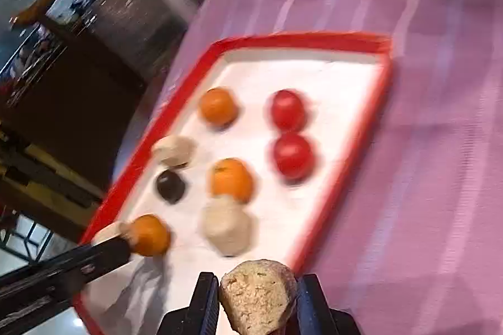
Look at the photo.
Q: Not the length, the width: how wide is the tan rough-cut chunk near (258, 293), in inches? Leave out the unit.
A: 1.1
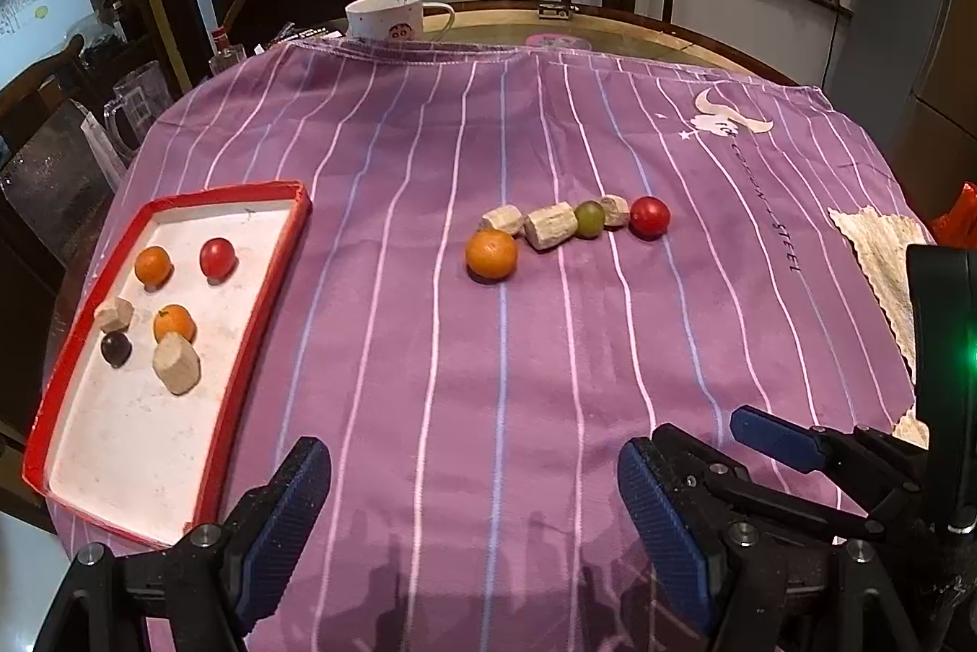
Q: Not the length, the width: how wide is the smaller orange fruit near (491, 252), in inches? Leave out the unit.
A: 1.3
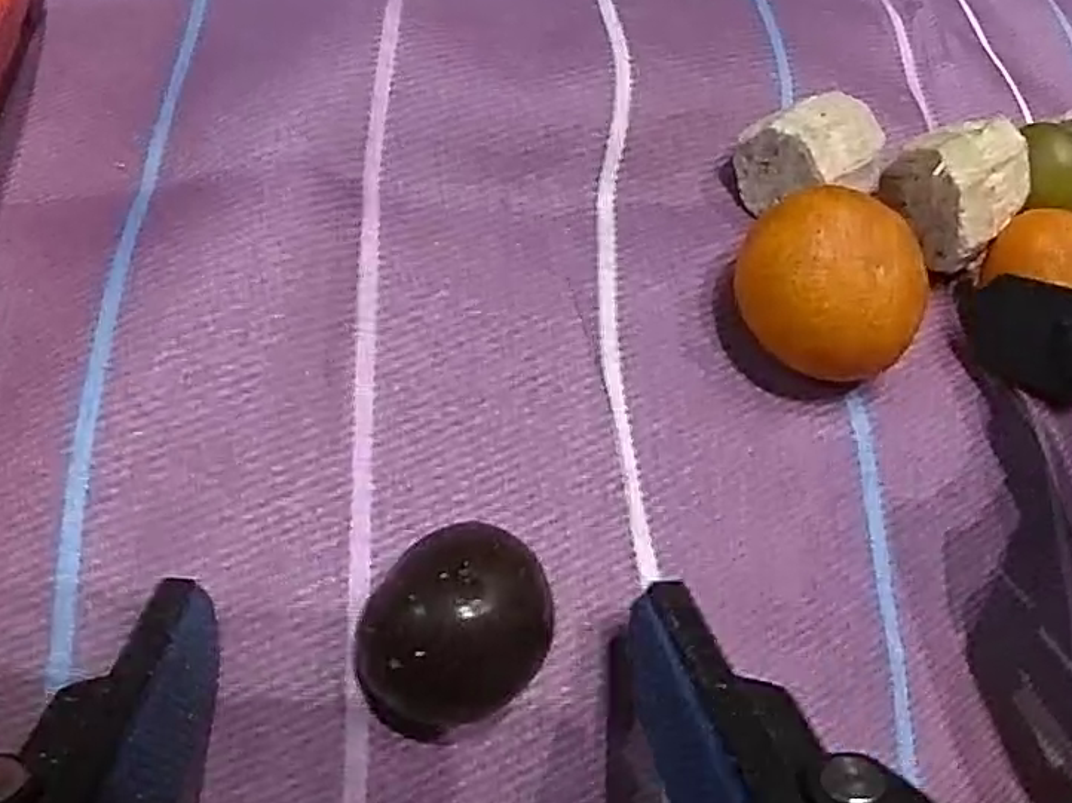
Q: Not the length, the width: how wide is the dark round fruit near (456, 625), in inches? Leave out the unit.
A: 1.1
